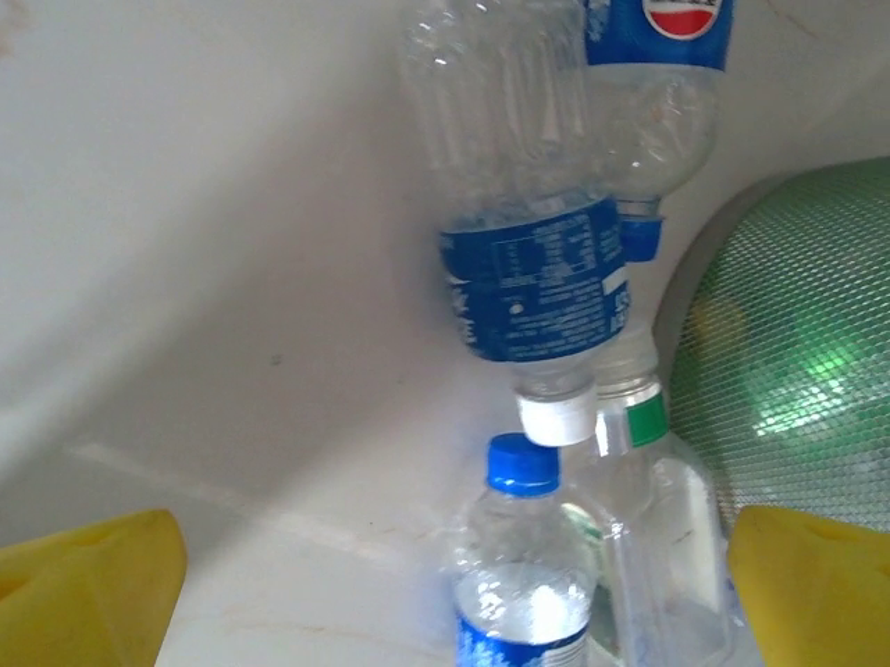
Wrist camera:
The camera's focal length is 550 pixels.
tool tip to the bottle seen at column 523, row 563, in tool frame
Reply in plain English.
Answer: Along the gripper's own axes, the bottle seen at column 523, row 563 is offset from the fingertips by 1.2 inches right, 4.6 inches down and 3.8 inches forward.
